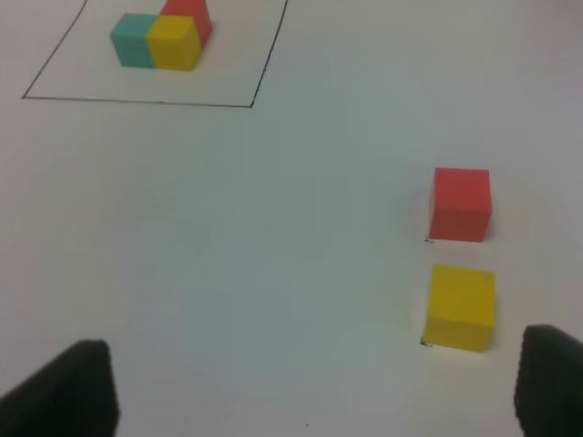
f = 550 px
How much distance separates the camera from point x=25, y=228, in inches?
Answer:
Estimated at 18.8 in.
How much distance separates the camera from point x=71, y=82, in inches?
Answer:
Estimated at 23.8 in.
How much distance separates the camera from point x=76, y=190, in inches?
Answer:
Estimated at 19.7 in.
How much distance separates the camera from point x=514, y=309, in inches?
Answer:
Estimated at 15.5 in.
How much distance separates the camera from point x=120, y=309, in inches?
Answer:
Estimated at 16.5 in.
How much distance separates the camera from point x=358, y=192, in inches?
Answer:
Estimated at 18.6 in.
